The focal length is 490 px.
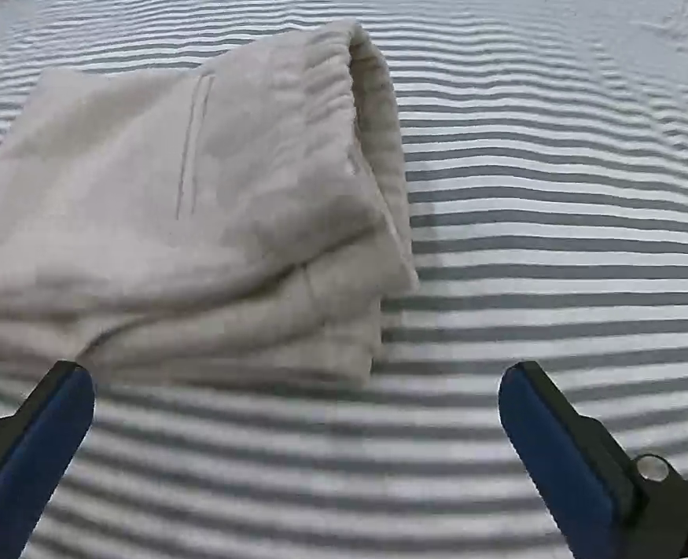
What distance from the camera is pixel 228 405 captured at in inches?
8.51

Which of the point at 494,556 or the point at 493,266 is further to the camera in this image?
the point at 493,266

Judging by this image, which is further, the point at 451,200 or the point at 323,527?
the point at 451,200

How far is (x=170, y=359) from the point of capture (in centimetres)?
22.1

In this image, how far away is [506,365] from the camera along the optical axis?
22.3 cm

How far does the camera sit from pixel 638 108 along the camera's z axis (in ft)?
1.10

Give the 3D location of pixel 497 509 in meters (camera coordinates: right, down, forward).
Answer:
(0.068, 0.102, 0.187)

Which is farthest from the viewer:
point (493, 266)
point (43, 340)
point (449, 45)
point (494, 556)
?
point (449, 45)

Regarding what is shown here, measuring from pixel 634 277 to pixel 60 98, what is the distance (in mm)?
401

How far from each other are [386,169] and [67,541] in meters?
0.26

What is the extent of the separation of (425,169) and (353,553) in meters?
0.23

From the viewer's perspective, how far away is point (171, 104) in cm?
27.6

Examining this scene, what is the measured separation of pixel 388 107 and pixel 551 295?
140 mm

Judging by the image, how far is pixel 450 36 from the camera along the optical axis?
397mm

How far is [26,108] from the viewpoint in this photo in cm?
29.3

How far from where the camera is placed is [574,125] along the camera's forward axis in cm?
32.4

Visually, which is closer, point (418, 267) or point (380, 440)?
point (380, 440)

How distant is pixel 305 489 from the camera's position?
7.68 inches

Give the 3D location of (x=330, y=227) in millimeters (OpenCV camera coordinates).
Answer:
(-5, -21, 195)

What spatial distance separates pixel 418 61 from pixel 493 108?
8.3cm

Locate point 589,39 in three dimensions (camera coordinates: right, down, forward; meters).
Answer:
(0.258, -0.233, 0.399)

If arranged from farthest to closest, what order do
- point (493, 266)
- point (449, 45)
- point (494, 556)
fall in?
point (449, 45)
point (493, 266)
point (494, 556)

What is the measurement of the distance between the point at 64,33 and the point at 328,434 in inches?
21.74
